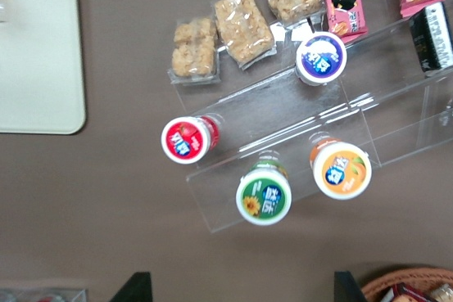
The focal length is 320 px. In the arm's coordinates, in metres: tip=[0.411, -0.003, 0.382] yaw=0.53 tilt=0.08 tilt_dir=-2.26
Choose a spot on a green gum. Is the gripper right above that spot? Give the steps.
Green gum: at (264, 196)
Spot straight below the gripper: (268, 196)
Gap right in the picture: about -0.004 m
Gap up in the picture: about 0.000 m
Picture right, in the arm's axes = (cos(yaw), sin(yaw)) = (cos(0.53), sin(0.53)) = (0.863, 0.506)
Picture up, in the arm's axes = (-sin(yaw), cos(yaw)) = (-0.506, 0.863)
Move = gap right * picture right + gap up * picture up = -0.004 * (0.863, 0.506) + 0.000 * (-0.506, 0.863) = (-0.003, -0.002) m
New position = tip + move = (0.411, -0.003) + (-0.003, -0.002) = (0.408, -0.005) m
Distance to move = sqrt((-0.003)^2 + (-0.002)^2) = 0.004 m
Lined up (within 0.02 m)? 0.004 < 0.02, so yes
